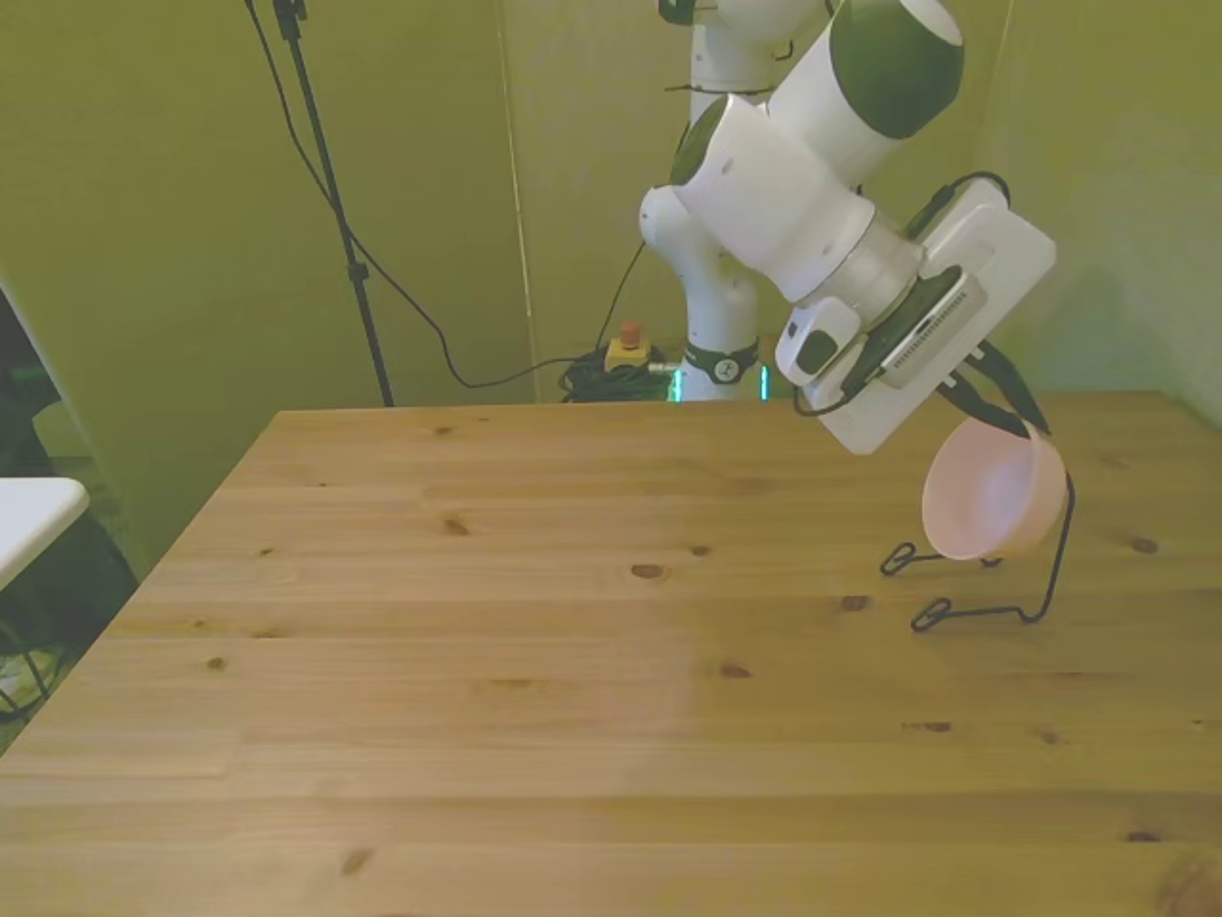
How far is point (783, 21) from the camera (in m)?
0.673
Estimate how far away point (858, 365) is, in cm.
55.8
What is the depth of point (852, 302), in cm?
51.9
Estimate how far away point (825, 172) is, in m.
0.508
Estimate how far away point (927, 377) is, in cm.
55.8
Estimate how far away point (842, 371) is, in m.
0.551
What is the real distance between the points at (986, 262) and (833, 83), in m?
0.162
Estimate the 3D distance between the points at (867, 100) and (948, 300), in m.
0.148
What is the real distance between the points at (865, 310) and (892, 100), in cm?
13.4
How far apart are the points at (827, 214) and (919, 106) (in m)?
0.088
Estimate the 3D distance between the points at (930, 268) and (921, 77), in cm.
12.3
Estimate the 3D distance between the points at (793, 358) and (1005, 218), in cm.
16.7
